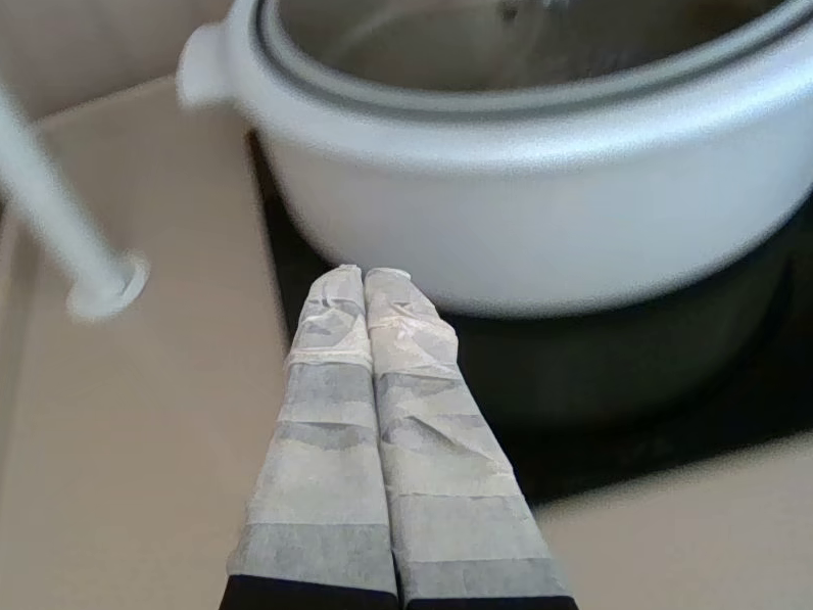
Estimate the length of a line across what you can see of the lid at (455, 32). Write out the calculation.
Real size: about 24.2 cm
Opposite edges: (260, 32), (784, 32)
Apparent size = 784 - 260 = 524 px
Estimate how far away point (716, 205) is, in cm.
28.8
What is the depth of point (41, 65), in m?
0.565
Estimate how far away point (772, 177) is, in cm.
28.4
